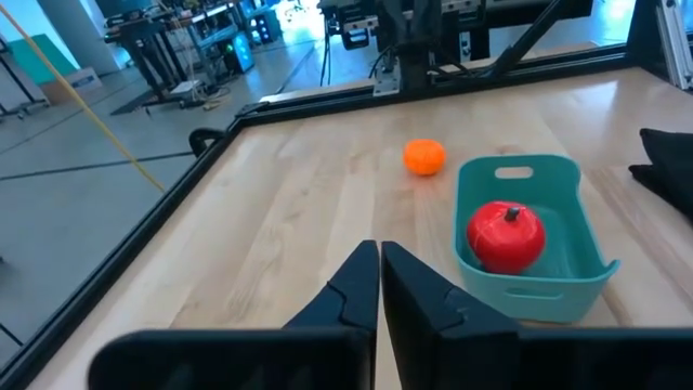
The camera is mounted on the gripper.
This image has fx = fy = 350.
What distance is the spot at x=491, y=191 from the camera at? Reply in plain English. Close to 13.7 in.
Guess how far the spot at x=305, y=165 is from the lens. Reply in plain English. About 20.6 in.
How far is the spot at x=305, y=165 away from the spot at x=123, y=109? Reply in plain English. Around 165.7 in, point to point.
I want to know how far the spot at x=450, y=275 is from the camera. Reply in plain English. 12.0 in or so.
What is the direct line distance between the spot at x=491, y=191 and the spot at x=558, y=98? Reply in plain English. Best guess: 11.2 in.
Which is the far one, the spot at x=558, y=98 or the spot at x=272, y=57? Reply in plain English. I'd go with the spot at x=272, y=57.
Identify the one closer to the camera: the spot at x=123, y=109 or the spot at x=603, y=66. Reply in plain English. The spot at x=603, y=66 is in front.
